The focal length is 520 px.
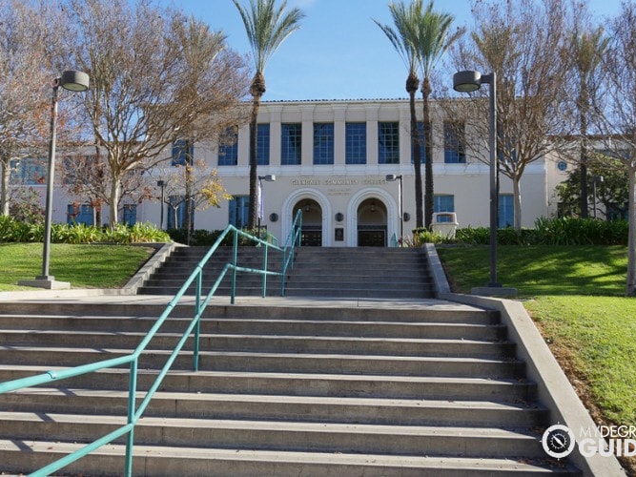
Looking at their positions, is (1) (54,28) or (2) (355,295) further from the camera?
(1) (54,28)

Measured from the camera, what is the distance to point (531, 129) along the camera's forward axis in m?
15.6

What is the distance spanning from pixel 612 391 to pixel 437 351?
1684 millimetres

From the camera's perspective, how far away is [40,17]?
1628cm

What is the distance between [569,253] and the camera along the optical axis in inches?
533

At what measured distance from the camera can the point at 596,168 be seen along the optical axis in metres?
17.9

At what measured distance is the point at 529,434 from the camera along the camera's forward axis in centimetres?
446

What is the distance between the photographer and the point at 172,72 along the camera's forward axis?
16.3 meters

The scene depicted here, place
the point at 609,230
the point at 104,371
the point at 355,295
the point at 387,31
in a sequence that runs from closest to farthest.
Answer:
the point at 104,371
the point at 355,295
the point at 609,230
the point at 387,31

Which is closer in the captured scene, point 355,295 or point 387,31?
point 355,295

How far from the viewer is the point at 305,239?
102 feet

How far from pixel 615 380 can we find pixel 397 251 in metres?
9.19

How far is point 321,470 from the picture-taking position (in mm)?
4002

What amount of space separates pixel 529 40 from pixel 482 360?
12.5m

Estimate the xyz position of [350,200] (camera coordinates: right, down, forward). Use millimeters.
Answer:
(1847, -2154, 29790)

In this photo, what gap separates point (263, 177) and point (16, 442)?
18.8 meters

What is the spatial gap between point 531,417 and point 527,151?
13711 mm

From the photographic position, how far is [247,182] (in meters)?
30.3

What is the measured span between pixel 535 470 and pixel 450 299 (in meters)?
5.30

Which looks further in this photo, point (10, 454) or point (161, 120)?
point (161, 120)

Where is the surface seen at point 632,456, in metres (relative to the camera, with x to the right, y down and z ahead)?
(2.41, 1.67, 4.05)

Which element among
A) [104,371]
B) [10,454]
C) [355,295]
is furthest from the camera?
[355,295]

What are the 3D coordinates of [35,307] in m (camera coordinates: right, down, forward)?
(-3.71, 0.91, 6.73)
